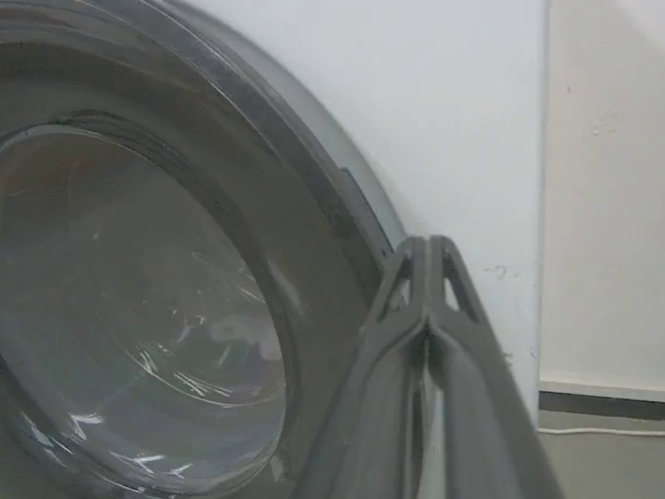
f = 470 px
Given point (x=180, y=71) and point (x=165, y=376), the farther one from the lens is point (x=165, y=376).
When point (x=310, y=36) and point (x=148, y=380) are compared by distance to the camera, the closer is point (x=310, y=36).
Relative to the camera, point (x=130, y=367) sits at a depth of 446 millimetres.
The depth of point (x=282, y=59) is 247 millimetres.
From the lens, point (x=366, y=137) is about 247 millimetres away.
In the real scene, point (x=165, y=376) and point (x=180, y=71) are separated by 299 millimetres, point to point.
